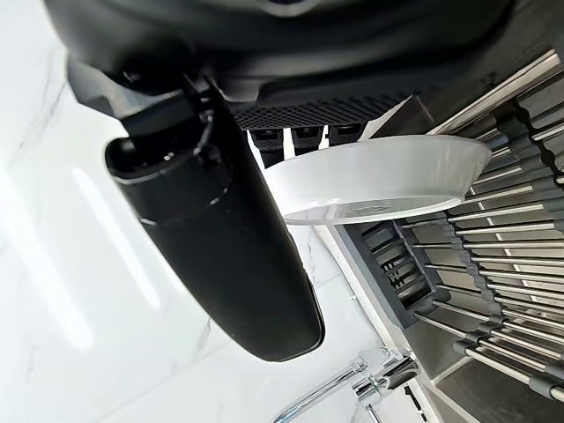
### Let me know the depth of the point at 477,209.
9.5 in

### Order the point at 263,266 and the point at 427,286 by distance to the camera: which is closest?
The point at 263,266

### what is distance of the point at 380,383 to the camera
15.2 in

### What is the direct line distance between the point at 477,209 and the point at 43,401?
29.2 in

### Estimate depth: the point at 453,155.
5.5 in

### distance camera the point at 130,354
19.7 in

